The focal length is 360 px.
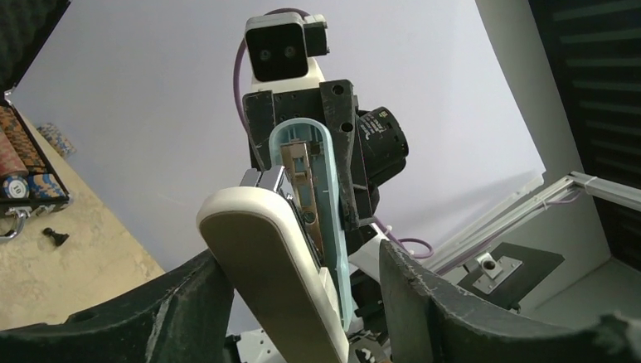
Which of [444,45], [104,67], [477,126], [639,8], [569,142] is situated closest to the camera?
[104,67]

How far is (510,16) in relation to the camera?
2.42m

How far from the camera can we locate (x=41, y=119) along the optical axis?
27.41 inches

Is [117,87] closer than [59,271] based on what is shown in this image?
No

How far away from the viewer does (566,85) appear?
252.3 centimetres

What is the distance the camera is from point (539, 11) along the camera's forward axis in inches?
93.79

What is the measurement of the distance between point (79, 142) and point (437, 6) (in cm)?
80.6

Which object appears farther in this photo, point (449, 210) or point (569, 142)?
point (569, 142)

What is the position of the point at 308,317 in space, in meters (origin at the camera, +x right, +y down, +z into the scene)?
(-0.004, 0.051, 0.133)

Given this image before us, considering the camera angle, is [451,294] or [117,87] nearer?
[451,294]

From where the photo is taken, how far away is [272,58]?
26.2cm

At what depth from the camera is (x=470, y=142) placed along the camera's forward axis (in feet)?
2.89

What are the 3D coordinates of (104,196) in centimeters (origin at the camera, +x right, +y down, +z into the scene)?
(-45.0, 3.2, 74.8)

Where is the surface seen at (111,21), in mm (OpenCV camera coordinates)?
(-390, -298, 673)

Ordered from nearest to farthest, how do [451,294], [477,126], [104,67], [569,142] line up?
[451,294] < [104,67] < [477,126] < [569,142]

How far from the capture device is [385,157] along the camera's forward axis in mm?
353

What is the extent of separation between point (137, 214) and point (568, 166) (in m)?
3.10

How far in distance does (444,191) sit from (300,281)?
0.84m

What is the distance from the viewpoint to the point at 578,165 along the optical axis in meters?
2.77

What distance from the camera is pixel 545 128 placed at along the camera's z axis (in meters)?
2.66

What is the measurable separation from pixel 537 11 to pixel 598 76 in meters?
0.59

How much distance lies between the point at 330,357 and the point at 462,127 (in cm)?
82.2

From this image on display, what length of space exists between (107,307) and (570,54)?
300.5 cm
